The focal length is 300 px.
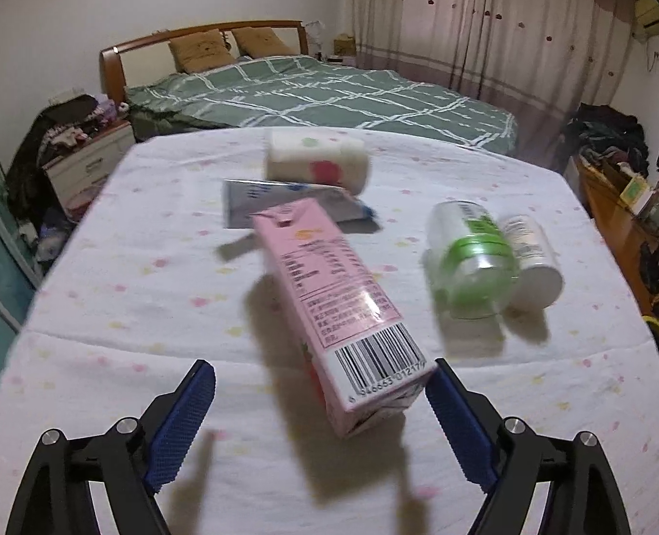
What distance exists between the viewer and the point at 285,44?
80.63 inches

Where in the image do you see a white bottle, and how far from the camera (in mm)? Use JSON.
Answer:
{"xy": [532, 264], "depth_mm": 167}

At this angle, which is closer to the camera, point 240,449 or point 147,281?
point 240,449

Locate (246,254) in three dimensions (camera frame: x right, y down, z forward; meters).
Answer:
(-0.060, -0.010, 0.208)

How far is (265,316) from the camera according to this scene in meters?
0.17

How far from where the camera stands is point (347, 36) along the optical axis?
262.4 cm

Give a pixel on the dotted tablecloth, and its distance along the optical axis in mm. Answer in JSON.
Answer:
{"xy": [126, 283], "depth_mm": 181}

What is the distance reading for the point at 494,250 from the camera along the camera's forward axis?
0.529 ft

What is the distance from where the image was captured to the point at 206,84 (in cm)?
144.6

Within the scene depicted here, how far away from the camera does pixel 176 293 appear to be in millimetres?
179

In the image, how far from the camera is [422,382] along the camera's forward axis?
4.17 inches

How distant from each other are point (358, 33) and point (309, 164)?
3438 millimetres

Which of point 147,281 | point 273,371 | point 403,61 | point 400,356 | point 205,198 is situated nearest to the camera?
point 400,356

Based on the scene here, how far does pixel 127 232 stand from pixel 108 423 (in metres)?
0.17

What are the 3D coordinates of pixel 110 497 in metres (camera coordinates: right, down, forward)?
(-0.046, 0.048, 0.035)

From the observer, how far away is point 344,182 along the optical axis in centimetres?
23.3

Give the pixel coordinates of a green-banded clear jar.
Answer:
[474, 269]

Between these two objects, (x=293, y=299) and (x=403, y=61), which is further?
(x=403, y=61)

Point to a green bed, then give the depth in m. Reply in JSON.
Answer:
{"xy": [319, 95], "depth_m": 1.280}

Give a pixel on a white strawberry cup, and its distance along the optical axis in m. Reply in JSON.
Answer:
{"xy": [319, 167], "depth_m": 0.220}

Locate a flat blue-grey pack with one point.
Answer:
(280, 199)

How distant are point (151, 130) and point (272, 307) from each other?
1.62 meters

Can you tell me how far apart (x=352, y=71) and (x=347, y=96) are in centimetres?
84.9
